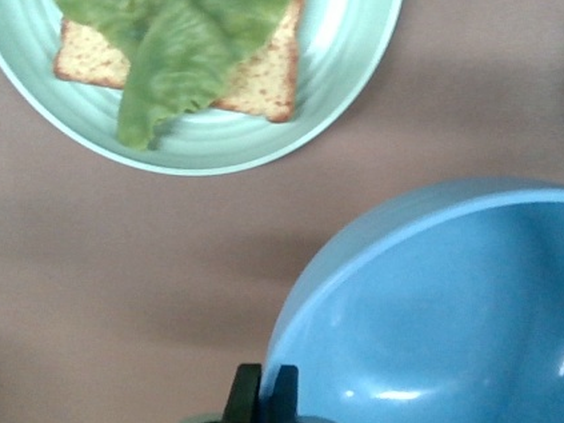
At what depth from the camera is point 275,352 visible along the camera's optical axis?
0.440ft

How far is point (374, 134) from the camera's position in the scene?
27.7 cm

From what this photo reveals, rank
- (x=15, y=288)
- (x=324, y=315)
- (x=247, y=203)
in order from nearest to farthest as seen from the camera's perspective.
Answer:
(x=324, y=315)
(x=247, y=203)
(x=15, y=288)

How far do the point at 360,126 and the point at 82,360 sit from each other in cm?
22.3

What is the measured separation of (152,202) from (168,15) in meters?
0.108

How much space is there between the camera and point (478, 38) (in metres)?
0.260

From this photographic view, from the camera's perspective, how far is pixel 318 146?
11.00 inches

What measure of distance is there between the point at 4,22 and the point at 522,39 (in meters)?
0.253

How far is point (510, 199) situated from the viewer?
4.71 inches

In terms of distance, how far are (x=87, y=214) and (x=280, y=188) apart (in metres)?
0.111

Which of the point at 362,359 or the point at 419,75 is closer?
the point at 362,359

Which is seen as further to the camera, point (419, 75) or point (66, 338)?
point (66, 338)

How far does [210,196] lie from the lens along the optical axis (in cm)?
29.0

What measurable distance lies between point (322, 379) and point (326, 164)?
129mm

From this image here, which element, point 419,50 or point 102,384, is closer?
point 419,50

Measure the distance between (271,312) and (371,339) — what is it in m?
0.125

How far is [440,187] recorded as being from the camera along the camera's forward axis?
0.466 ft

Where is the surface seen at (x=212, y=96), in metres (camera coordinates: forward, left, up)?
(0.232, 0.031, 0.051)

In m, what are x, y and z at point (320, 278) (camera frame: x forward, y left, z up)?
(0.129, -0.010, -0.017)

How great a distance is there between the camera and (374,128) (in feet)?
0.904

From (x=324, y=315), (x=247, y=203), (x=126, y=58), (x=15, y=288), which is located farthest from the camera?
(x=15, y=288)

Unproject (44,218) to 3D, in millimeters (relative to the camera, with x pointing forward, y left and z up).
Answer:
(297, 135, -4)

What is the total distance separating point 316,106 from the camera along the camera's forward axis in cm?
25.8
